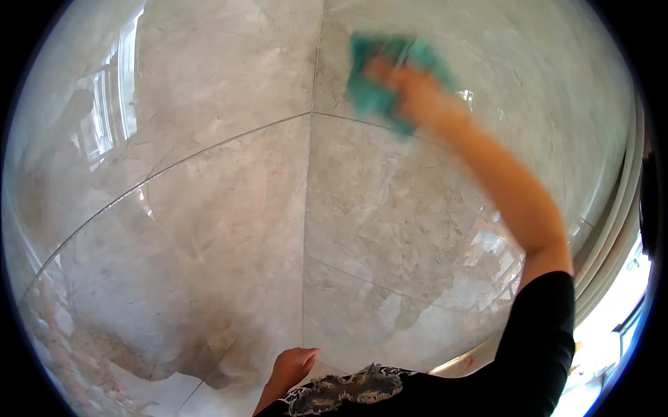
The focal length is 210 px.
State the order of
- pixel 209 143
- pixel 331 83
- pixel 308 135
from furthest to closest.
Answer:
pixel 308 135 > pixel 331 83 > pixel 209 143

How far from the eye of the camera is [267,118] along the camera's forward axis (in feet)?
0.902

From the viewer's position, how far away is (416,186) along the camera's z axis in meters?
0.368

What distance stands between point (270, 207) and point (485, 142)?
361 millimetres

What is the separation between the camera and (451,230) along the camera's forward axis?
37.6 centimetres

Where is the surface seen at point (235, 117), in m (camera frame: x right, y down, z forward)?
(-0.113, -0.106, 0.222)

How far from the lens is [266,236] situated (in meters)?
0.380

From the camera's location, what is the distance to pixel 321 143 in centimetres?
40.8

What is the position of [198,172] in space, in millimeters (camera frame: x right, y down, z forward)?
(-144, -37, 199)

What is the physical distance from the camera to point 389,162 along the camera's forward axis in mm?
368

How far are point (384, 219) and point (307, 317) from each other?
654mm

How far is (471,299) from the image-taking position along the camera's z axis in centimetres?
42.4

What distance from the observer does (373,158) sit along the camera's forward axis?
38.0cm

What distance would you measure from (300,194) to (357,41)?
0.329 m

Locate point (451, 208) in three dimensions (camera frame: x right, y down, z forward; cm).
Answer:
(22.8, 0.5, 35.6)

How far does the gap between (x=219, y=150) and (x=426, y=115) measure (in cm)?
28.0

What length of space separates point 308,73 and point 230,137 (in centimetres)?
19.5

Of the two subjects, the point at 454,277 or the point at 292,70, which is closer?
the point at 292,70

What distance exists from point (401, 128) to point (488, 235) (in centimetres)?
27.1

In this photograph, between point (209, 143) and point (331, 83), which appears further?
point (331, 83)

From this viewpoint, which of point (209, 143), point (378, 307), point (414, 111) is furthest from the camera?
point (378, 307)

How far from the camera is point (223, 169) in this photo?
0.236m
